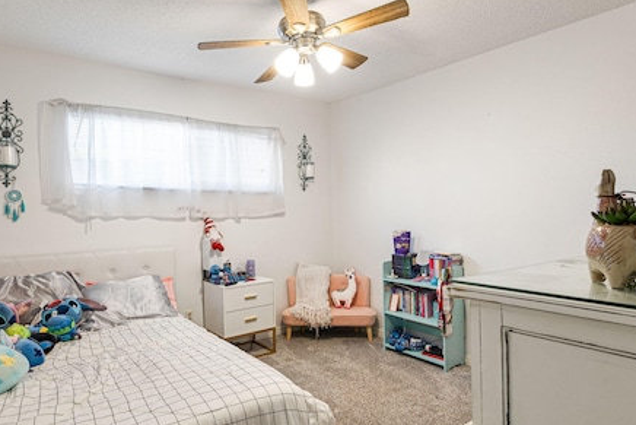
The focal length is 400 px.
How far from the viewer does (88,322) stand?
257cm

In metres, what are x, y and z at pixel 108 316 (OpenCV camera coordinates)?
(-1.41, 0.70, 2.67)

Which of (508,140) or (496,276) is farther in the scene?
(508,140)

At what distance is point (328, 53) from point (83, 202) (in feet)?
7.40

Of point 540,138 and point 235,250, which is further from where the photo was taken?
point 235,250

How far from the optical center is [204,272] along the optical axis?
367 centimetres

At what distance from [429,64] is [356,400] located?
2668 mm

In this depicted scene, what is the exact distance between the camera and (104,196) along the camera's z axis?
10.5 feet

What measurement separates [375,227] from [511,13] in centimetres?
219

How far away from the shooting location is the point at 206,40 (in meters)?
2.76

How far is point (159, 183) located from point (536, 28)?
3085 mm

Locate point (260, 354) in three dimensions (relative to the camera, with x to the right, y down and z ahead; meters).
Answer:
(-0.52, 1.26, 3.58)

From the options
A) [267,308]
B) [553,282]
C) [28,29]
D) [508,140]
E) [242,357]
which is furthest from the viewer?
[267,308]

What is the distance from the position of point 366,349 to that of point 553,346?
10.0 ft

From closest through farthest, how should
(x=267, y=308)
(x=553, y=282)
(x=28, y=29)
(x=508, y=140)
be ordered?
(x=553, y=282) → (x=28, y=29) → (x=508, y=140) → (x=267, y=308)

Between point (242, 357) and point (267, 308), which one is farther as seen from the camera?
point (267, 308)

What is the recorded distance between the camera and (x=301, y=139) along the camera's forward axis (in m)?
4.40

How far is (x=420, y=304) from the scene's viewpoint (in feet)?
11.4

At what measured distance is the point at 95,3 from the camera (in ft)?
7.46

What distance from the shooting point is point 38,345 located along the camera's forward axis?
2.09 metres

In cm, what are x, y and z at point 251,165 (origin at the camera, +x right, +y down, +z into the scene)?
(-66, -47, 401)

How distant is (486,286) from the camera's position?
873 mm

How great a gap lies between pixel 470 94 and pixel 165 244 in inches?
112
